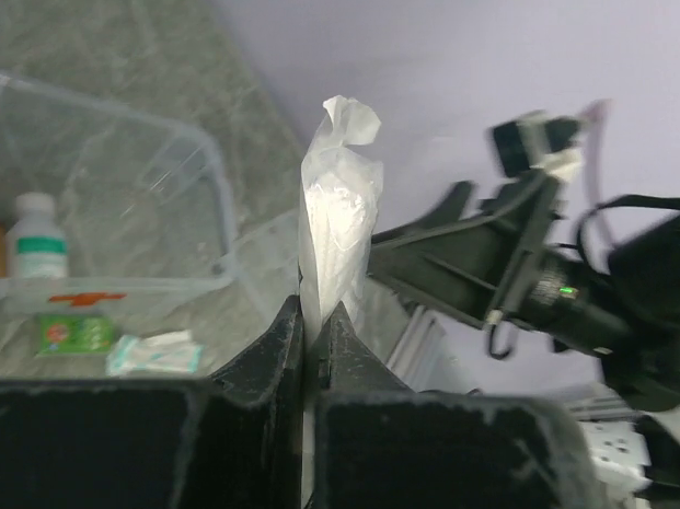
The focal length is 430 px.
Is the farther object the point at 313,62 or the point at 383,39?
the point at 313,62

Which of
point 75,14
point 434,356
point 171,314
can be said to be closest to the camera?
point 171,314

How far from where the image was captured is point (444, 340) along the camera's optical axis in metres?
0.847

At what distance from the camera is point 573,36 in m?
0.529

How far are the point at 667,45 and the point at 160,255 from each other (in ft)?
2.064

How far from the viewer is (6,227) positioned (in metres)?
0.378

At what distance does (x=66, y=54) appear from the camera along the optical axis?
0.476 m

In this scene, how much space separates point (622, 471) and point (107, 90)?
2.372ft

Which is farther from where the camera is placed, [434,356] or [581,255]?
[434,356]

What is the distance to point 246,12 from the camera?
70.9cm

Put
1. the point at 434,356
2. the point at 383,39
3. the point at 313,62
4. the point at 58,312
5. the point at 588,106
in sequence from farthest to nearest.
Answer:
the point at 434,356 > the point at 313,62 > the point at 383,39 > the point at 588,106 > the point at 58,312

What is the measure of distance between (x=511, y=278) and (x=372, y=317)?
1.544 ft

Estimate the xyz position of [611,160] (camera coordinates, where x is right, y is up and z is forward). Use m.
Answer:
(0.364, 0.126, 0.572)

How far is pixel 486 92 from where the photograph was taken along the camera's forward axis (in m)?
0.603

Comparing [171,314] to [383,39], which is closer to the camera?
[171,314]

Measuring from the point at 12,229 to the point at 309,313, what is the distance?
0.351 metres

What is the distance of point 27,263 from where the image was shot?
1.127 ft

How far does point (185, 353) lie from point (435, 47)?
1.709 feet

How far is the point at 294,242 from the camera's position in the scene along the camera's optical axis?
0.640 meters

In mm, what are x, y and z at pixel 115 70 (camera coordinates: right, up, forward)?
(-274, 224, 517)

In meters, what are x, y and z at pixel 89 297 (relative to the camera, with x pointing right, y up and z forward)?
(-0.209, -0.036, 0.353)

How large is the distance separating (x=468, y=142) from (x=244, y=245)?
1.197ft

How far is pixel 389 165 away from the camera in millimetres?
725
